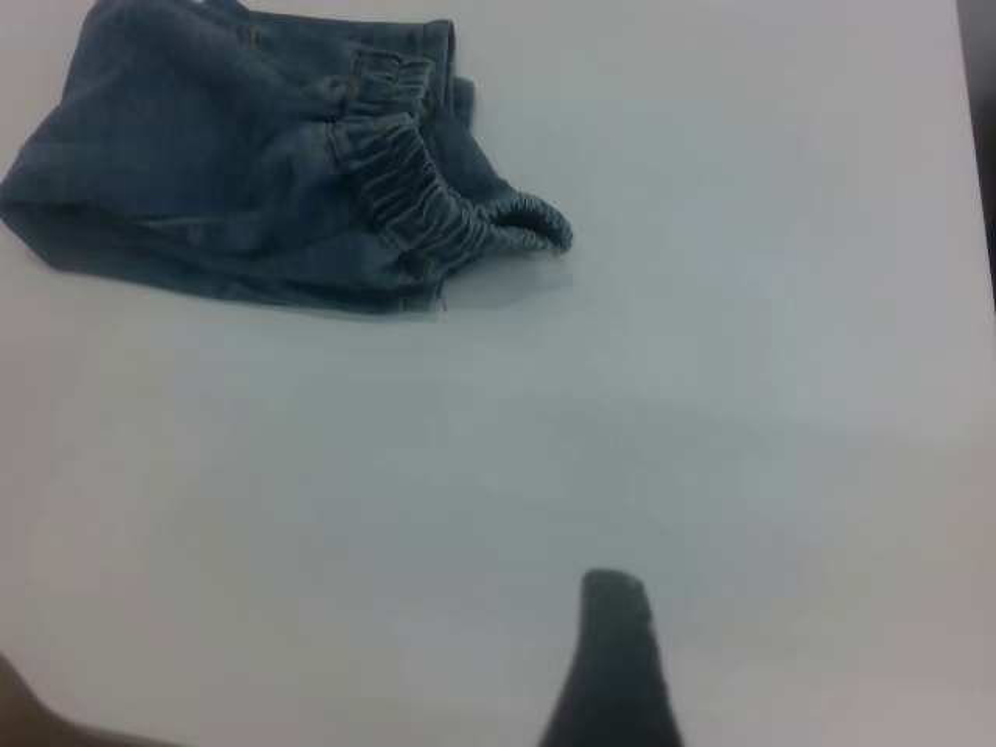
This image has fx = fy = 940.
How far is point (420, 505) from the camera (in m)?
0.45
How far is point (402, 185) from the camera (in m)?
0.46
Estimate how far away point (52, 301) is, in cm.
51.6
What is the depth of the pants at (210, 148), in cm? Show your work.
Actual size: about 26.0 cm
Endpoints: (35, 131), (498, 176)
Size in pixels = sqrt((498 - 35)^2 + (176 - 131)^2) = 465 px
Distance = focal length * actual size / size in pixels = 940 * 26.0 / 465 = 52.6 cm
